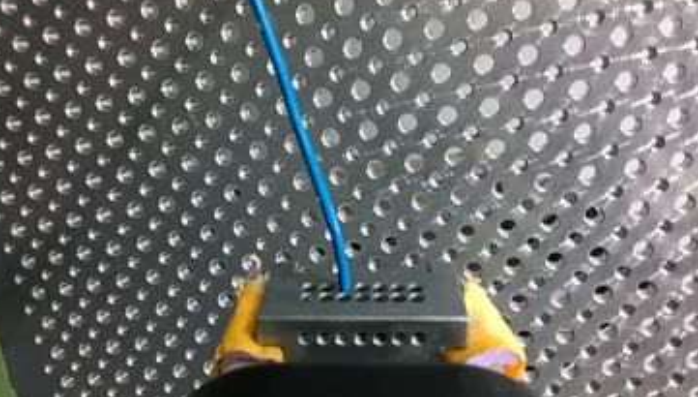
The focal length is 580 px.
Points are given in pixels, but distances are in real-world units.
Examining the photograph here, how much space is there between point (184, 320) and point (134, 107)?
125mm

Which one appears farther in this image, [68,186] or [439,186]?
[68,186]

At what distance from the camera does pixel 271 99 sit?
300mm

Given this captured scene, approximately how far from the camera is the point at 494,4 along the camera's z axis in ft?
0.89

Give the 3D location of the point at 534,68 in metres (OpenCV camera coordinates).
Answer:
(0.086, -0.060, 0.272)

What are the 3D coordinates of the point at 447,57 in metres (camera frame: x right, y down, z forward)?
(0.047, -0.067, 0.279)

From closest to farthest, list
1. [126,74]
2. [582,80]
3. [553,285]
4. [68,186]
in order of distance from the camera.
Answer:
[582,80], [553,285], [126,74], [68,186]

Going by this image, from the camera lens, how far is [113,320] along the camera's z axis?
0.35m

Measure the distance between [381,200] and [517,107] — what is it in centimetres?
8.0

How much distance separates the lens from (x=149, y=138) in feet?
1.05

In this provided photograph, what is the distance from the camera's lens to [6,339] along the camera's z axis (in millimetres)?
369

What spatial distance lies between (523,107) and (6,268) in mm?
313

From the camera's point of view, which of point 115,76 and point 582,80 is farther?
point 115,76

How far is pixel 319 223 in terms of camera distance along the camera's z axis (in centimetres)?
31.0

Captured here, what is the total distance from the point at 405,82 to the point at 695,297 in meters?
0.17

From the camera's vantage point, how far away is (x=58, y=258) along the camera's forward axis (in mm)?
351

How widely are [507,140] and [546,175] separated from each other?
25mm

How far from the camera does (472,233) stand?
298 mm

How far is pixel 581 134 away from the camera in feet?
0.91

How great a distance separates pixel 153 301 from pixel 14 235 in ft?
0.31

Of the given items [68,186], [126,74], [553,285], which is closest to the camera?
[553,285]

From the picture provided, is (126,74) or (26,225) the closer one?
(126,74)

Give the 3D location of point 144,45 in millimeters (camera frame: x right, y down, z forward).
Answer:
(-106, -79, 308)
